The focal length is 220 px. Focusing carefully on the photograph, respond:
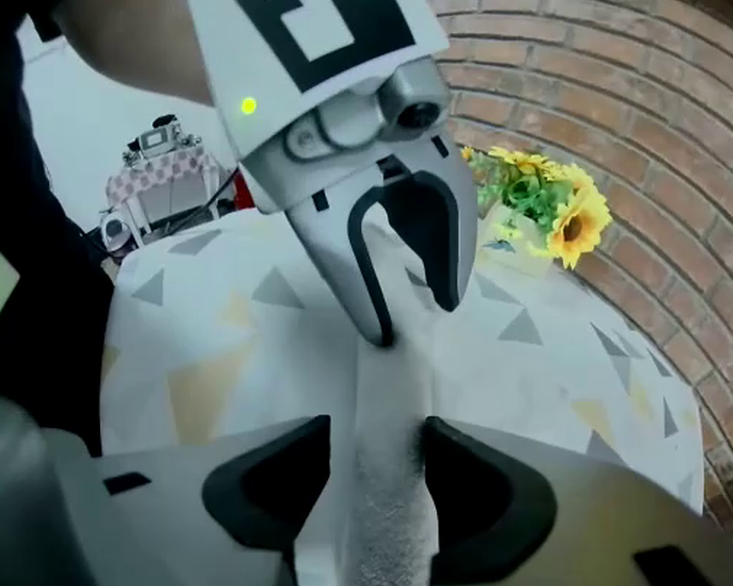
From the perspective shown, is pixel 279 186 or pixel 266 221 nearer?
pixel 279 186

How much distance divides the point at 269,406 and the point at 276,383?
17 millimetres

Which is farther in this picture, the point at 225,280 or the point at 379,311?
the point at 225,280

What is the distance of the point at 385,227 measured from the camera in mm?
343

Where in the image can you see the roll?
(389, 383)

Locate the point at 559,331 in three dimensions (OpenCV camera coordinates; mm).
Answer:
(228, 41, 203)

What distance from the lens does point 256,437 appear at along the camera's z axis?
0.374 ft

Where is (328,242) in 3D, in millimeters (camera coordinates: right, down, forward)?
(-18, -24, 104)

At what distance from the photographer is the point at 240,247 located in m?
0.27

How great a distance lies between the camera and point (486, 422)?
0.13 m

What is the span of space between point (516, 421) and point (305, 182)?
20.2cm

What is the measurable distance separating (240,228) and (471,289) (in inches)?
13.34

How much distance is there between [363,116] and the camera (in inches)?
3.01

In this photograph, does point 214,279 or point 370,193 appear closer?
point 370,193

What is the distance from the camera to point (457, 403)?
13.8cm

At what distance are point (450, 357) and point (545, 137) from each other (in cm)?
40.2

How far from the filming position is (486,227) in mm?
300

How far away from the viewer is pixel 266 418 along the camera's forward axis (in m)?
0.12
